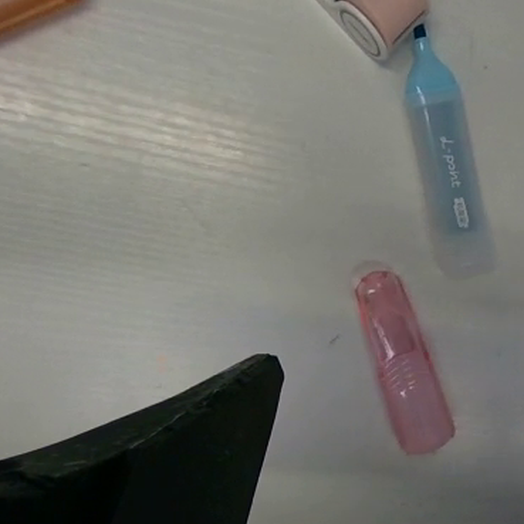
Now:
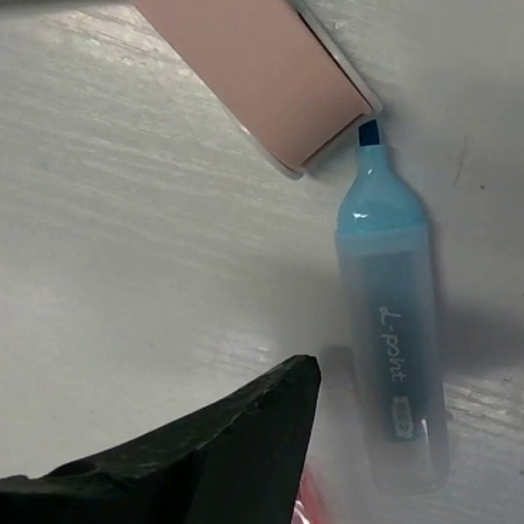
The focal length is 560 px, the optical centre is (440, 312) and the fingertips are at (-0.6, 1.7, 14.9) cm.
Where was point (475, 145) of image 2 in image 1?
[476, 40]
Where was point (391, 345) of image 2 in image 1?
[449, 162]
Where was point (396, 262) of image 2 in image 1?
[445, 108]
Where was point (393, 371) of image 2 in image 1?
[452, 180]
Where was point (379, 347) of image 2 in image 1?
[442, 164]
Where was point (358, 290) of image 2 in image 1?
[425, 129]
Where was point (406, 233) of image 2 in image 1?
[449, 89]
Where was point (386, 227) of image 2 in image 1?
[437, 86]
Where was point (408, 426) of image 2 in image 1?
[465, 219]
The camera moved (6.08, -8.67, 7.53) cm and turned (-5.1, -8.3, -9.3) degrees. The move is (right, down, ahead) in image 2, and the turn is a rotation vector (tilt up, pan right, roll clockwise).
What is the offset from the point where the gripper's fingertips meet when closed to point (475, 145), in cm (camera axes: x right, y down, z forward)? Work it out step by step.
Match in image 1: (476, 40)
Lens distortion: small
With the camera's turn undone = (476, 40) rotated by (5.1, 8.3, 9.3) degrees = (614, -16)
Disparity in y = -16 - 145 = -161 px
Pixels from centre = -16 - 312 = -328 px
Depth = (focal length · move down - pixels from centre · move ahead) / disparity = (560 · (-8.67) - (-328) · 7.53) / (-161) = (-4855.2 - (-2469.84)) / (-161) = -2385.36 / (-161) = 14.8 cm
Right of the camera = (x - centre x) · depth / focal length = (475 - 440) · 14.8 / 560 = 0.9 cm
Down from the camera = (y - centre y) · depth / focal length = (145 - 312) · 14.8 / 560 = -4.4 cm
Offset = (right, down, depth) - fingertips = (0.9, -4.4, 14.8) - (-0.6, 1.7, 14.9) = (1.5, -6.1, -0.1) cm
If I closed now, would that point be between the fingertips? no
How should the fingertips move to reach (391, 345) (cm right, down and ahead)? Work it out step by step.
Match in image 1: (449, 162)
Lens distortion: small
With the camera's turn undone = (449, 162) rotated by (5.1, 8.3, 9.3) degrees = (562, 115)
Disparity in y = 115 - 345 = -230 px
Pixels from centre = 115 - 312 = -197 px
Depth = (focal length · move down - pixels from centre · move ahead) / disparity = (560 · (-8.67) - (-197) · 7.53) / (-230) = (-4855.2 - (-1483.41)) / (-230) = -3371.79 / (-230) = 14.7 cm
Right of the camera = (x - centre x) · depth / focal length = (391 - 440) · 14.7 / 560 = -1.3 cm
Down from the camera = (y - centre y) · depth / focal length = (345 - 312) · 14.7 / 560 = 0.9 cm
Offset = (right, down, depth) - fingertips = (-1.3, 0.9, 14.7) - (-0.6, 1.7, 14.9) = (-0.7, -0.8, -0.2) cm
If I closed now, would that point be between the fingertips? yes
